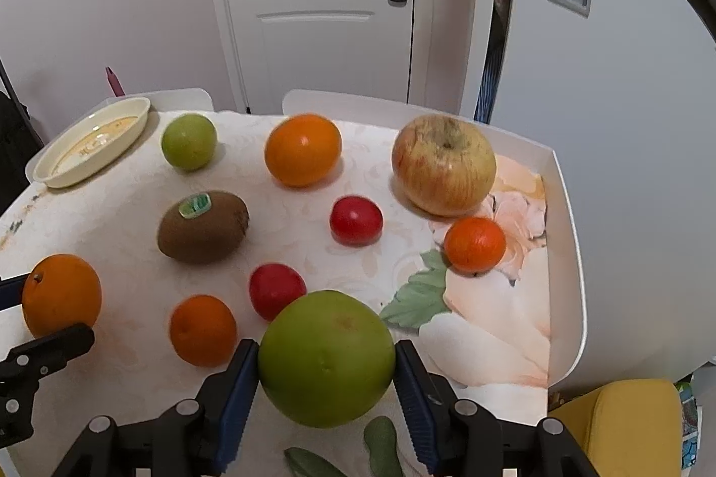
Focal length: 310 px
please estimate depth for the kiwi
Roughly is fine.
Answer: 172 mm.
how far away is the kiwi at (203, 227) from the bowl at (105, 133)
Roughly is fine.
Answer: 364 mm.
For a two-finger grasp, how wide is the reddish apple at (354, 220)? Roughly is fine.
Answer: 33 mm.
Looking at this photo, what's the depth of the bowl? Roughly is fine.
Answer: 351 mm.
